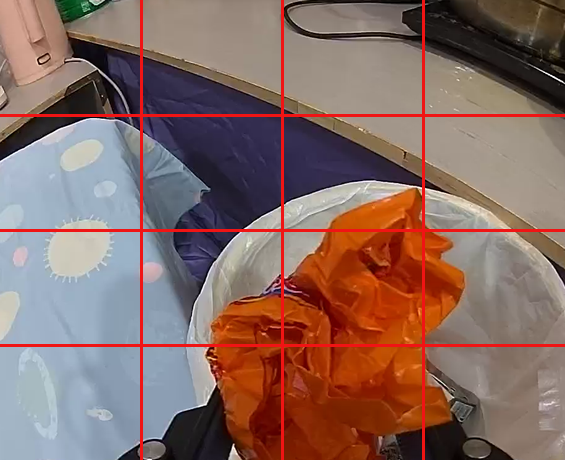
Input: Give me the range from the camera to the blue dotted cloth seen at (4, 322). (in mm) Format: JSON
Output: {"estimate_mm": 245}
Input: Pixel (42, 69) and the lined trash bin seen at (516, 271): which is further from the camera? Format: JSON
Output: {"estimate": "pixel (42, 69)"}
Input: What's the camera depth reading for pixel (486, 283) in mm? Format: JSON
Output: {"estimate_mm": 273}
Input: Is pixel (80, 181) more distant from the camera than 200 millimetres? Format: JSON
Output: {"estimate": true}
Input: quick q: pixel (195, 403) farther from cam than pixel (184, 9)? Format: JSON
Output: {"estimate": false}
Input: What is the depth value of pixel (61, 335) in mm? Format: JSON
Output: {"estimate_mm": 239}
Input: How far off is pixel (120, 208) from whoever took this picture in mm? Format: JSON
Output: {"estimate_mm": 319}
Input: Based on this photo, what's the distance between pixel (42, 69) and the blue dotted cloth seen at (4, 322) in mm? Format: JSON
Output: {"estimate_mm": 618}
